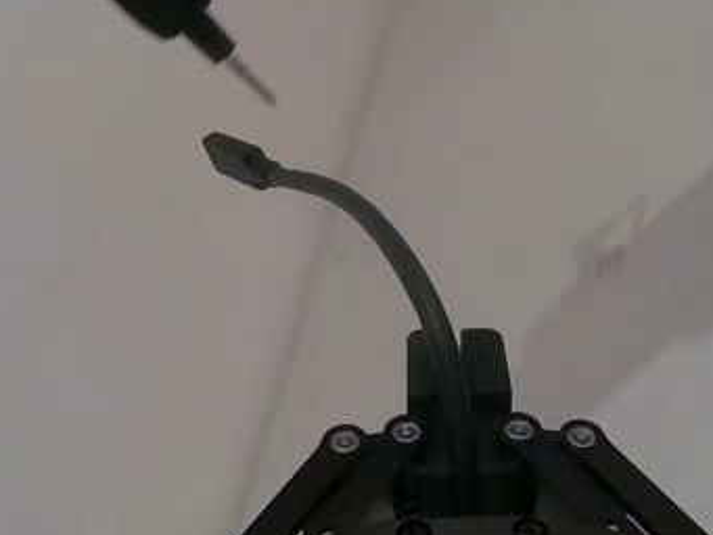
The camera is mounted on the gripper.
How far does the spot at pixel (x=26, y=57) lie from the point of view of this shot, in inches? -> 25.1 in
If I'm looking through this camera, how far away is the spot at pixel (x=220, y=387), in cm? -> 61.1 cm
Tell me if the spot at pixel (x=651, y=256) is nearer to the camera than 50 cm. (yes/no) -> yes
